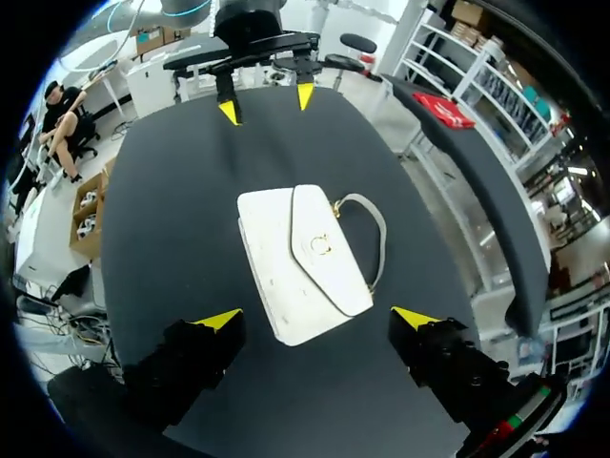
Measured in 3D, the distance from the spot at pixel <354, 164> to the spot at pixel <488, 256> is 195 cm.
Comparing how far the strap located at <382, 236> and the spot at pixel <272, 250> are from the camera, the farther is the strap located at <382, 236>.
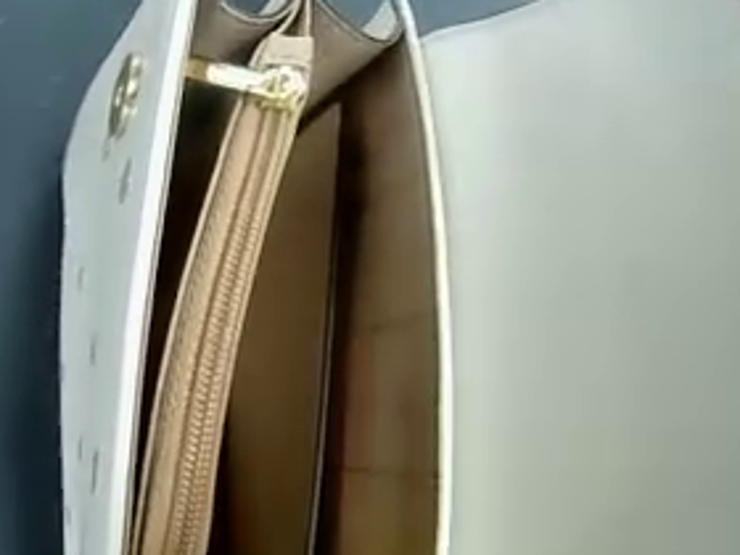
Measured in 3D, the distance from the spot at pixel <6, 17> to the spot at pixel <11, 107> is 4 cm.
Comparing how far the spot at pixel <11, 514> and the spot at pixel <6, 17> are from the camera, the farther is the spot at pixel <6, 17>.
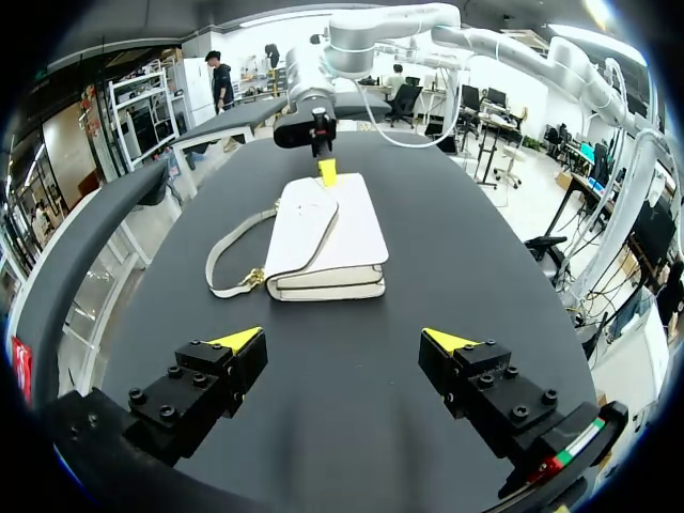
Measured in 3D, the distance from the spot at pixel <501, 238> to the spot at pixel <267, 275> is 40 cm.
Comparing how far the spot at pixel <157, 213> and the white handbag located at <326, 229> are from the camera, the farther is the spot at pixel <157, 213>.
